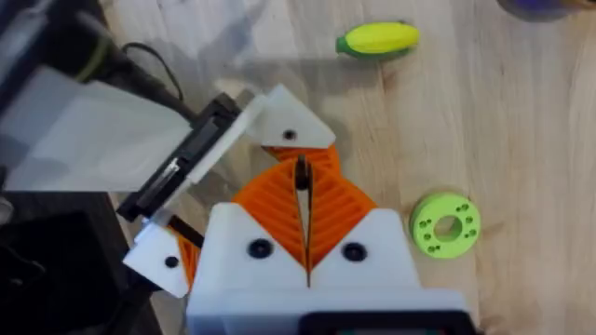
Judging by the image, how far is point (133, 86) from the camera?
0.216m

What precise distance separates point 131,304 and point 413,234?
0.348m

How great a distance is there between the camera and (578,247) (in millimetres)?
481

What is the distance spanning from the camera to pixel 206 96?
39.7 cm

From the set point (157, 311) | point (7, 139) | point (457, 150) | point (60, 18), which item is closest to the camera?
point (60, 18)

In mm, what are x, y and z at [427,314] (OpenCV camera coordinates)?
(38, 46, 103)

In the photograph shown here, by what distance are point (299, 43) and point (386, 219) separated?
0.285 metres

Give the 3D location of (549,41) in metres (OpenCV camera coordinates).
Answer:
(0.295, -0.145, 0.406)

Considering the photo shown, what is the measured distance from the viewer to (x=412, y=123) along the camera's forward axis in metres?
0.420

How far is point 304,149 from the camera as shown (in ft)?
0.790

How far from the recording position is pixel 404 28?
1.213 feet

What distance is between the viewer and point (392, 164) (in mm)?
432

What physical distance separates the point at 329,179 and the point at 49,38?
0.126 metres

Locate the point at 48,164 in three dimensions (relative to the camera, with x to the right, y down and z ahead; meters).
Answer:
(-0.111, 0.001, 0.149)

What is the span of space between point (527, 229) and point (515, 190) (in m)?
0.064

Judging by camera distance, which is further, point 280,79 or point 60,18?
point 280,79

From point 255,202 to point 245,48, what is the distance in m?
0.270

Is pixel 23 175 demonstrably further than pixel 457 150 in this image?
No

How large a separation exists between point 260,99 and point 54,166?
113 millimetres

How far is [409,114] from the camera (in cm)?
41.7

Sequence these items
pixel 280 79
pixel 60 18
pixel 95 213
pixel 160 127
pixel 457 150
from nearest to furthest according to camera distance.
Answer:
1. pixel 60 18
2. pixel 160 127
3. pixel 280 79
4. pixel 457 150
5. pixel 95 213

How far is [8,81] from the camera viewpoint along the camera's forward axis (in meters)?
0.101

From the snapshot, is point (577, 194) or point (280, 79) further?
point (577, 194)
